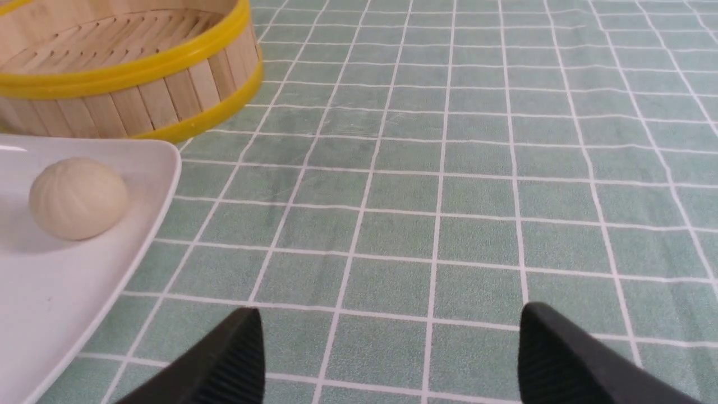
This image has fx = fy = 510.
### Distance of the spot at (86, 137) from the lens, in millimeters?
372 millimeters

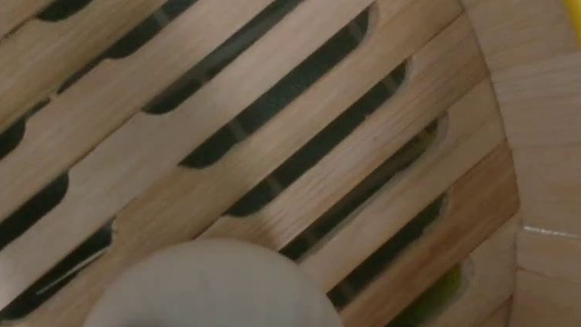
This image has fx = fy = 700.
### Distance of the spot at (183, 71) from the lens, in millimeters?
155 millimeters

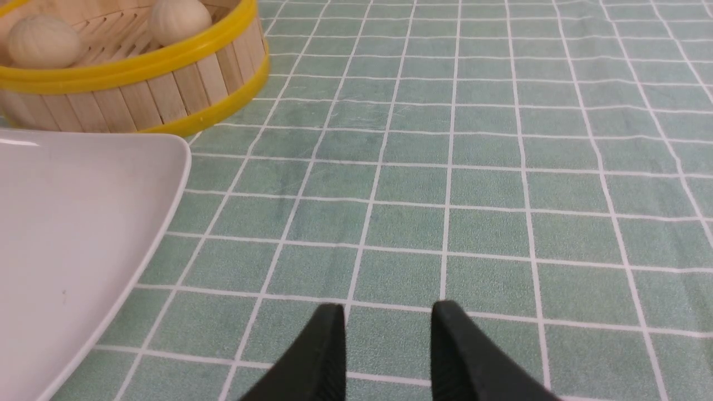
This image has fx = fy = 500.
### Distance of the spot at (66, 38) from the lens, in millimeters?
422 millimeters

